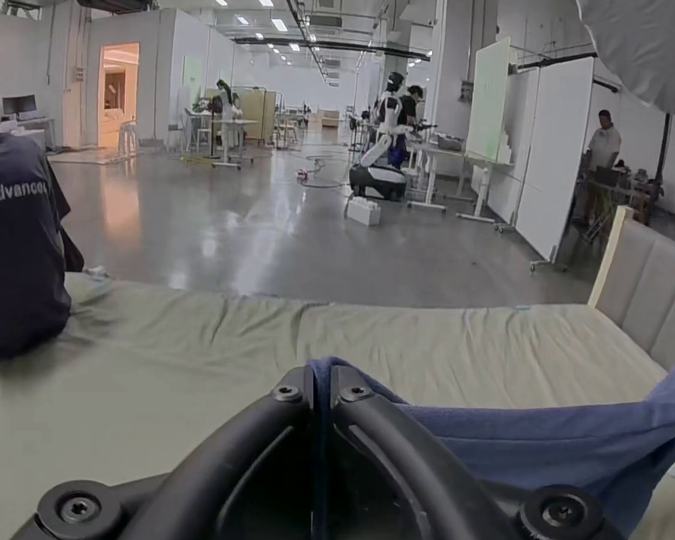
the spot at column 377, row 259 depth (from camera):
252.5 cm
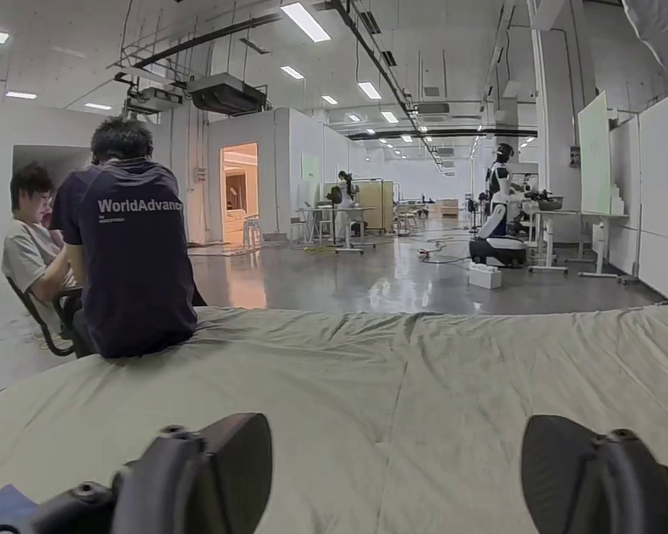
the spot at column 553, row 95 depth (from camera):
446.4 cm
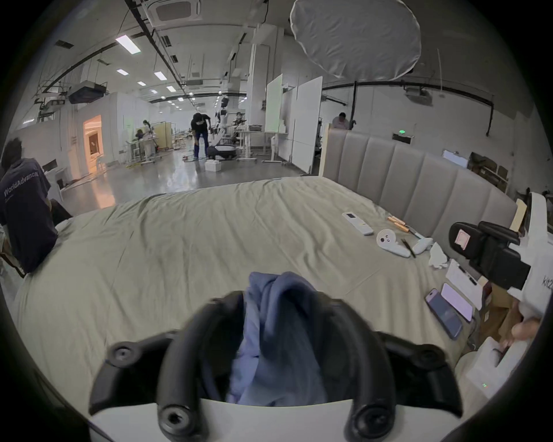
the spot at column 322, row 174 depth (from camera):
108.8 cm
